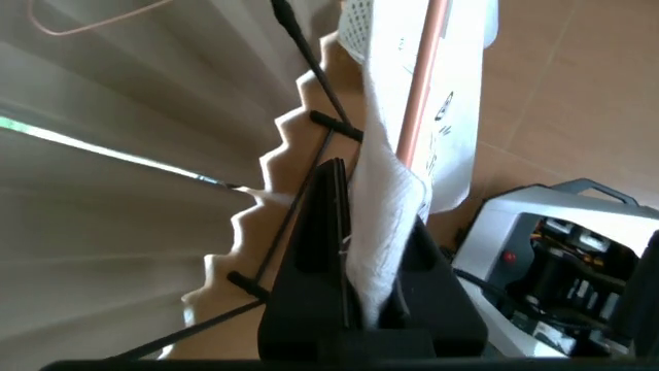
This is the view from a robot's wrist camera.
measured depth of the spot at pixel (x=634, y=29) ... 118 cm.
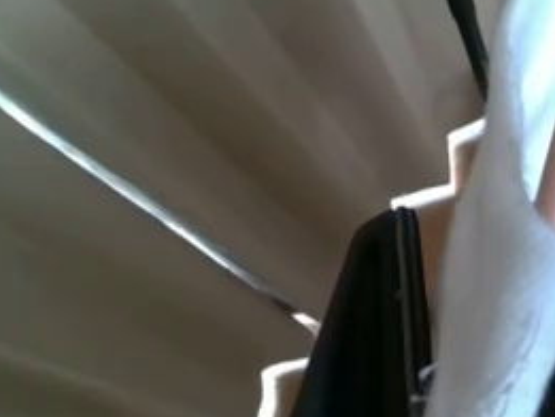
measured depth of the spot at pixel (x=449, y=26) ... 121 cm.
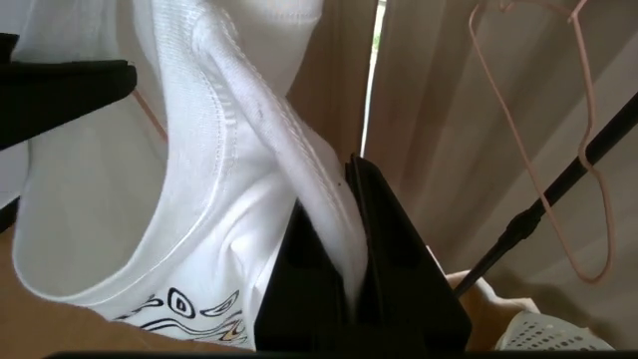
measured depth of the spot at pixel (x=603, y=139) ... 35 cm.
